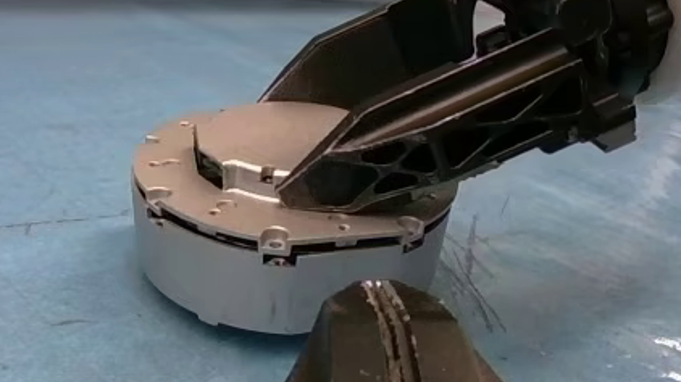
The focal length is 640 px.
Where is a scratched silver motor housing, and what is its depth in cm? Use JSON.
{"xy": [250, 263], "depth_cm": 15.6}
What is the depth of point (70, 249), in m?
0.200
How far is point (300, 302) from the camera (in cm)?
16.2
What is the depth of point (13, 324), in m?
0.164
